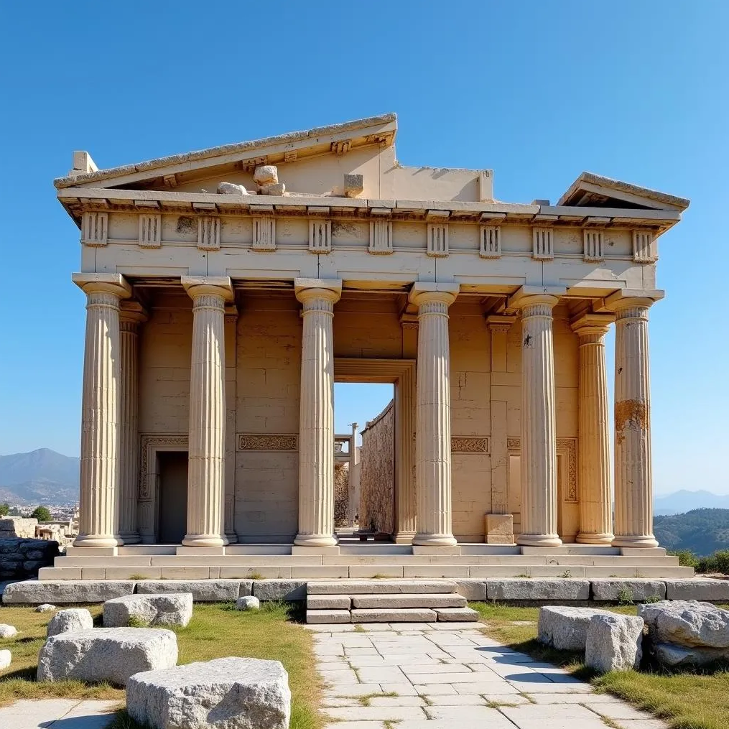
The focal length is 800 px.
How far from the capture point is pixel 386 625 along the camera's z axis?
13784mm

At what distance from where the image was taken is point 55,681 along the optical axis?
834cm

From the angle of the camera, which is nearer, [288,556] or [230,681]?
[230,681]

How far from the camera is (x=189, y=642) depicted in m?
10.8

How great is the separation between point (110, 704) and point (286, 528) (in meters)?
12.8

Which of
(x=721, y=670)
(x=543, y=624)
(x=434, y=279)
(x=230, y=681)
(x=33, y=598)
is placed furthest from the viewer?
(x=434, y=279)

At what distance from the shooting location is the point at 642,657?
9.48 m

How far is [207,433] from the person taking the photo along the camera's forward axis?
58.0 ft

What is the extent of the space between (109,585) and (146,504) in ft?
15.5

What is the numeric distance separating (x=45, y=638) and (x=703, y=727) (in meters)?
8.70

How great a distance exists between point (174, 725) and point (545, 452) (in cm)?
1346

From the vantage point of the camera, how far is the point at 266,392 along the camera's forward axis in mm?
21093

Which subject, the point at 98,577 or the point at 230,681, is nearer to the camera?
the point at 230,681

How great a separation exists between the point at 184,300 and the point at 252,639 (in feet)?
38.1

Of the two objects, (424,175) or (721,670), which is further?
(424,175)

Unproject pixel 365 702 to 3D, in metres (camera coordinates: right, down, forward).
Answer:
(0.01, 3.39, 8.06)

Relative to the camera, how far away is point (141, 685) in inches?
265

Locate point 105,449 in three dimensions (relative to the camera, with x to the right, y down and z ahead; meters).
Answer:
(-5.60, 1.84, 17.34)

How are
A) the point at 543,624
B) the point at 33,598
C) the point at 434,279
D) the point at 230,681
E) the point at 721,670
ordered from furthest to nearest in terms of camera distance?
the point at 434,279, the point at 33,598, the point at 543,624, the point at 721,670, the point at 230,681

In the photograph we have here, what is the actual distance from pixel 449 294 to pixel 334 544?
6236 mm

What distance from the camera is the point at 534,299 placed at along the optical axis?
61.6 ft

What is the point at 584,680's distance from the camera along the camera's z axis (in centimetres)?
905

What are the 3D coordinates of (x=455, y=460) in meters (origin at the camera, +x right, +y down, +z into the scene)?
(2.43, 2.54, 21.38)
